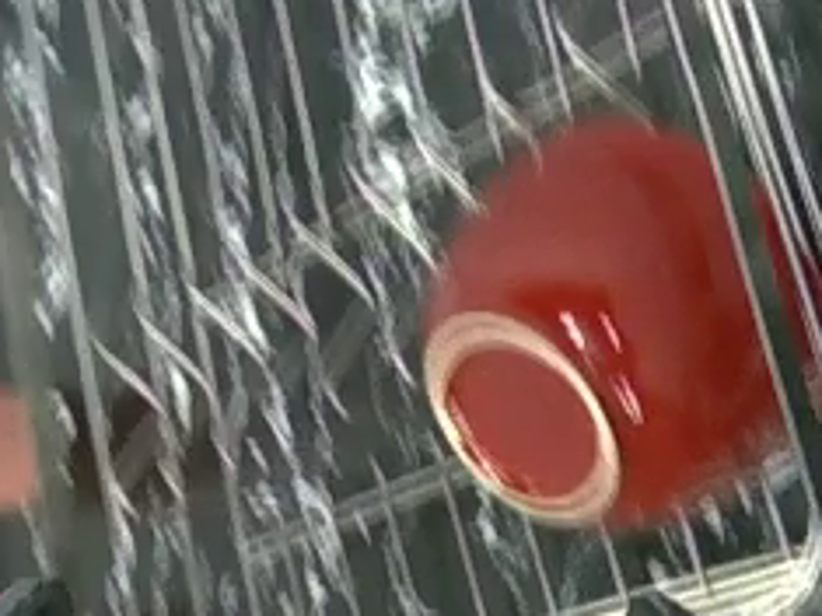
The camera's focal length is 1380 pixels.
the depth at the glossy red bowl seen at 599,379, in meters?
Approximately 0.340 m

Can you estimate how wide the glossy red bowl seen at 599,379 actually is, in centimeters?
Approximately 8.7 cm

